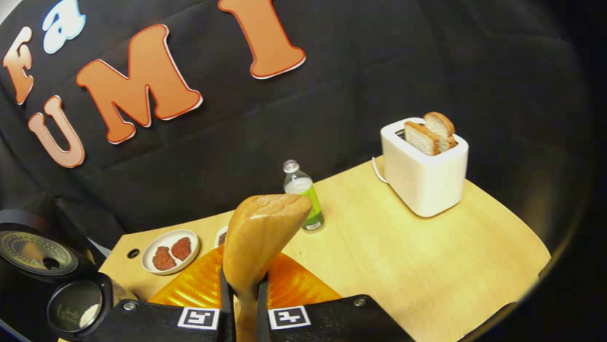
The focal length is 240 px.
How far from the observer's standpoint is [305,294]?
0.314 ft

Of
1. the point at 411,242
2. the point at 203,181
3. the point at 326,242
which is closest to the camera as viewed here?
the point at 411,242

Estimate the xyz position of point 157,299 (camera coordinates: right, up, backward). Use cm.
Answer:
(-5.6, -6.7, -7.3)

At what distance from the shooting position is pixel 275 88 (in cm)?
63.0

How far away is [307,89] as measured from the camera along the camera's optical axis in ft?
2.136

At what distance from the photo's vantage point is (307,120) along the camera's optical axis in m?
0.699

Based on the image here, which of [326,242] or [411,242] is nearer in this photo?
[411,242]

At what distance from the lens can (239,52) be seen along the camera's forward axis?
0.553 metres

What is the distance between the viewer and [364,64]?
645 mm

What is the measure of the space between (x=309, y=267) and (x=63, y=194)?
44.21 inches

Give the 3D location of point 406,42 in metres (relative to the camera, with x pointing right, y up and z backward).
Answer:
(0.386, 0.456, -0.629)

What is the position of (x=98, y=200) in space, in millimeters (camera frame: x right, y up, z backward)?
(-828, -182, -701)

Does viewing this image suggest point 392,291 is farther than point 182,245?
No

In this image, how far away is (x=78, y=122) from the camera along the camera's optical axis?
0.506m

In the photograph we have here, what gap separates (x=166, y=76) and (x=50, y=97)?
0.518 metres

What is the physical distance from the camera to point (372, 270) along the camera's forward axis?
1.366 ft

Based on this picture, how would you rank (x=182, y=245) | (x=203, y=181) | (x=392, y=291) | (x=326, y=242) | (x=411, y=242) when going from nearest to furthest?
(x=392, y=291)
(x=411, y=242)
(x=326, y=242)
(x=182, y=245)
(x=203, y=181)

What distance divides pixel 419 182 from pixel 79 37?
104.2cm

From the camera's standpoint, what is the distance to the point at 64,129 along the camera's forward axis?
497mm

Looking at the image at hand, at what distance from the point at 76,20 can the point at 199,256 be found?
95.9 cm

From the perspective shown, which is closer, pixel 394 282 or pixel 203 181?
pixel 394 282

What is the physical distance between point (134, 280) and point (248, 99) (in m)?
0.740

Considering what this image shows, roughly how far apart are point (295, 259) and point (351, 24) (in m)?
0.741
